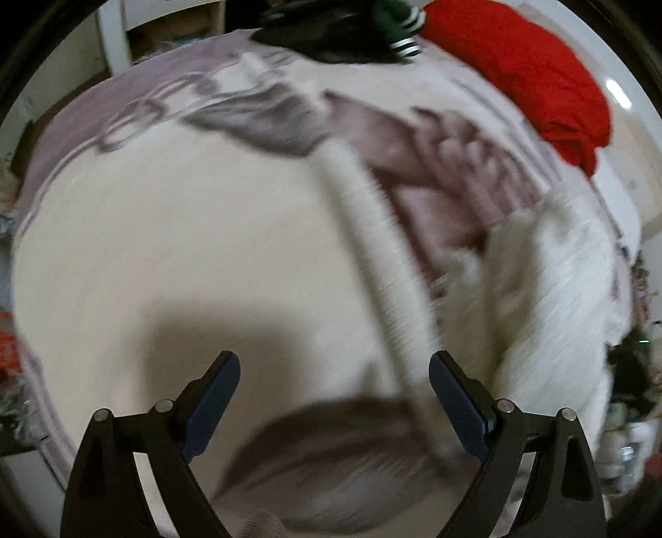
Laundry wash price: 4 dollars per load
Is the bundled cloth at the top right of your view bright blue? No, it's red.
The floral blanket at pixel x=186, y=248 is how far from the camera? 155 mm.
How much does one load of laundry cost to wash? One load costs 4 dollars to wash.
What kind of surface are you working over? I'm over a bed-like surface covered with a soft, cream blanket.
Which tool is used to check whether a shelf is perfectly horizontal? A spirit level.
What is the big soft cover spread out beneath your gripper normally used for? It's normally used to keep someone warm while they rest or sleep.
